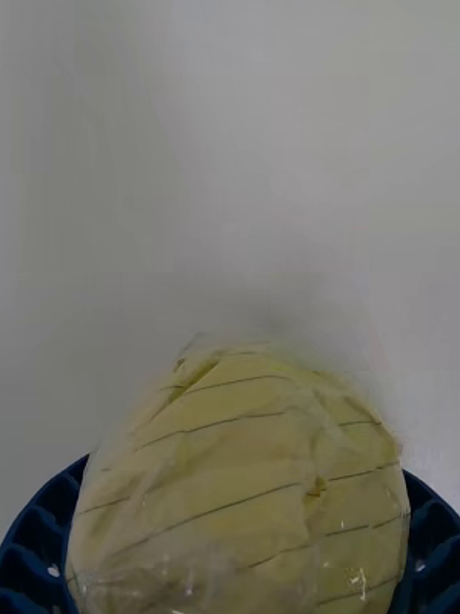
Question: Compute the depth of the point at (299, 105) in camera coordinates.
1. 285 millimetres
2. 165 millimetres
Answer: 2.

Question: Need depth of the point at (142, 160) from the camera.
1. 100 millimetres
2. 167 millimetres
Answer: 2.

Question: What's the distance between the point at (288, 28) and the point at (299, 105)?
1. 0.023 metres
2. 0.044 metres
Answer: 1.

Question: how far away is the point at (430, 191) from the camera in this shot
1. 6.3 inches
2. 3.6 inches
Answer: 1.

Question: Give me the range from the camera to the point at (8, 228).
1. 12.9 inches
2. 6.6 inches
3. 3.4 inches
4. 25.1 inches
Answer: 2.

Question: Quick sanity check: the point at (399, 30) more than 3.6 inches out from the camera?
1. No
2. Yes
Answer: 2.

